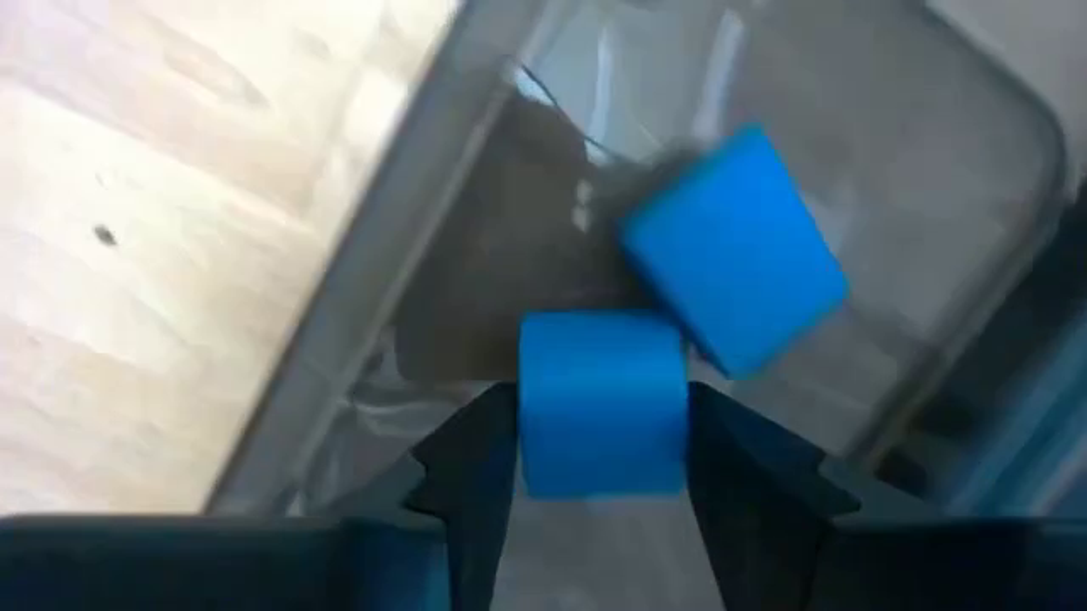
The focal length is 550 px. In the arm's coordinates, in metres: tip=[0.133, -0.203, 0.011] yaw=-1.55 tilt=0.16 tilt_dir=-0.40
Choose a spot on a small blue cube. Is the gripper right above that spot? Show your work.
Small blue cube: at (598, 403)
Spot straight below the gripper: (601, 403)
Gap right in the picture ≈ -0.002 m
Gap up in the picture ≈ 0.005 m
Picture right, in the arm's axes = (cos(yaw), sin(yaw)) = (cos(-1.55), sin(-1.55)) = (0.021, -1.000)
Picture up, in the arm's axes = (-sin(yaw), cos(yaw)) = (1.000, 0.021)
Move = gap right × picture right + gap up × picture up = -0.002 × (0.021, -1.000) + 0.005 × (1.000, 0.021) = (0.005, 0.002) m
Target = tip + move = (0.133, -0.203) + (0.005, 0.002) = (0.138, -0.201) m
Length of the move = √(0.005² + 0.002²) = 0.005 m
Lined up (within 0.02 m)? 0.005 < 0.02, so yes
